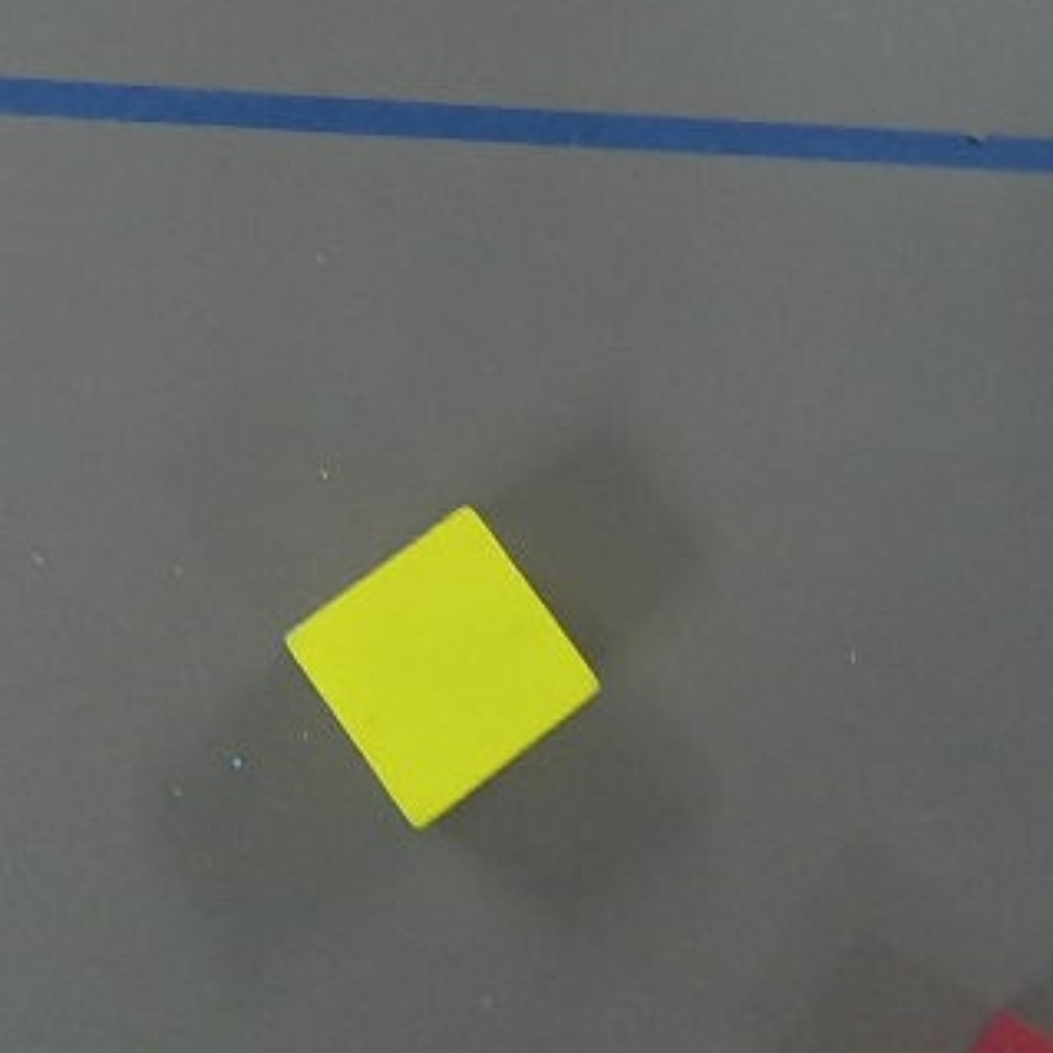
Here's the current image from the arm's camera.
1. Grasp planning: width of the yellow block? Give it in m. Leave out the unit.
0.045
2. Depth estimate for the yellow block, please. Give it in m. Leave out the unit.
0.309
